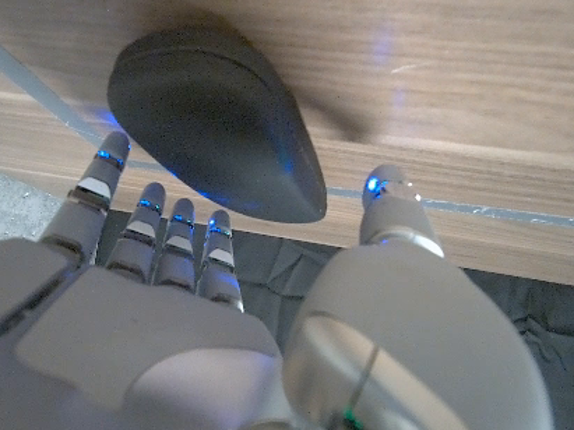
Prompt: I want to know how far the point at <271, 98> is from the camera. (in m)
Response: 0.109 m

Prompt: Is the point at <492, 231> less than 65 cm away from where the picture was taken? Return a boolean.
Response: true

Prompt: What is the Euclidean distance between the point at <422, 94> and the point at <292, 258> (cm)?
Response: 46.4 cm

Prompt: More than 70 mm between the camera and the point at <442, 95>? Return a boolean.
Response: true

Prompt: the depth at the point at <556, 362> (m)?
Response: 0.584 m

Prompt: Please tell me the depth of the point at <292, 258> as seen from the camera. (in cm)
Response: 57.2 cm

